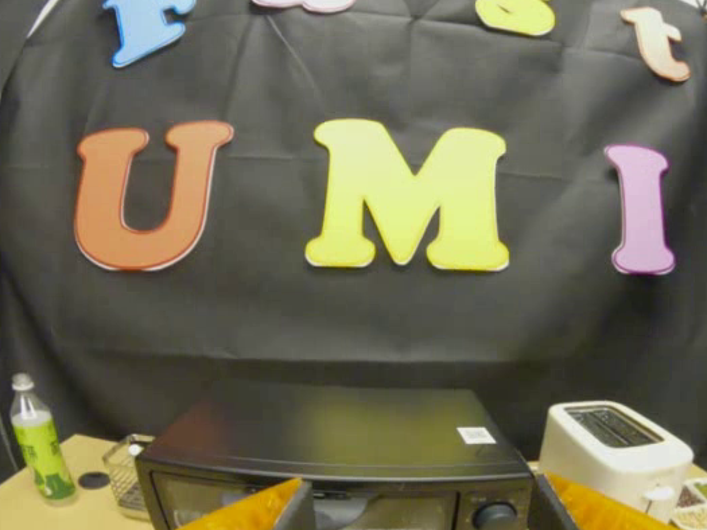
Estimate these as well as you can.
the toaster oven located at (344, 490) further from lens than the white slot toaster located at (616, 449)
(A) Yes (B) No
B
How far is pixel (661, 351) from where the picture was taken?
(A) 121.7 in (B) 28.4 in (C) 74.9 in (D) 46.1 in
B
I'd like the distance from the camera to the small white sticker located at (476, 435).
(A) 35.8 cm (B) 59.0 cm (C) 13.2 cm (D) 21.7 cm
A
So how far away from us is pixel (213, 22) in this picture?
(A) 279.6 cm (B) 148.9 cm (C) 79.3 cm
C
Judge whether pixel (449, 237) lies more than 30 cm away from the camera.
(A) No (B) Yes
B
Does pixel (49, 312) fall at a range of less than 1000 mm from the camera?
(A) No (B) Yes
B
